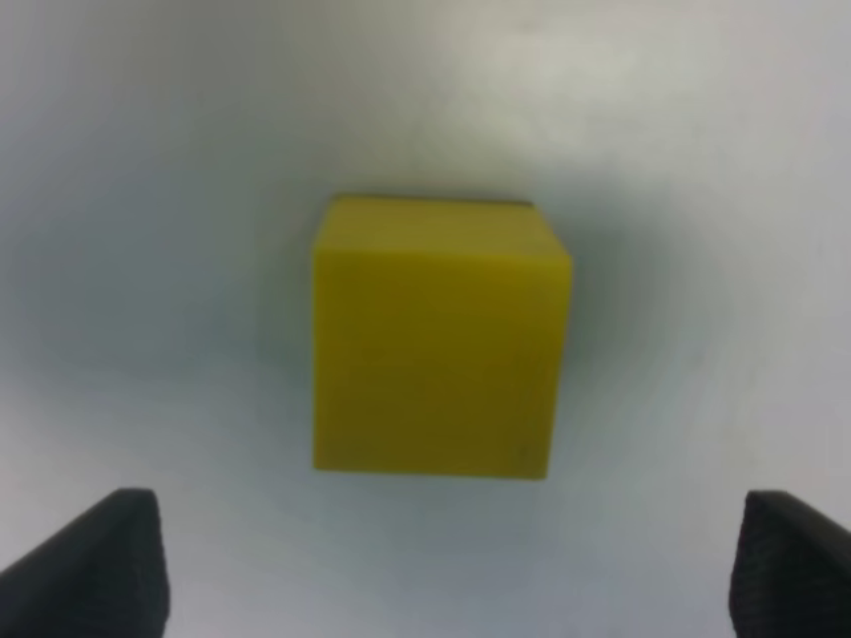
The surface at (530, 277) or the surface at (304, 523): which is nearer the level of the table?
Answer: The surface at (304, 523)
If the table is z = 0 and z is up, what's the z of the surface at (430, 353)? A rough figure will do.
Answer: 4 cm
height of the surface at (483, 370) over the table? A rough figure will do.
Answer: 4 cm
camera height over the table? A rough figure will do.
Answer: 15 cm
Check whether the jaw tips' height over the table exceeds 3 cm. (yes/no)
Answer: Yes
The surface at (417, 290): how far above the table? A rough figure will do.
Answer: 4 cm
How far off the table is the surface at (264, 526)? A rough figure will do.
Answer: 0 cm
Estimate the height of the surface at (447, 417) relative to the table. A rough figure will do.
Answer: 4 cm
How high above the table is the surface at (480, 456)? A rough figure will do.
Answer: 4 cm
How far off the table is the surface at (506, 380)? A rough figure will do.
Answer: 4 cm
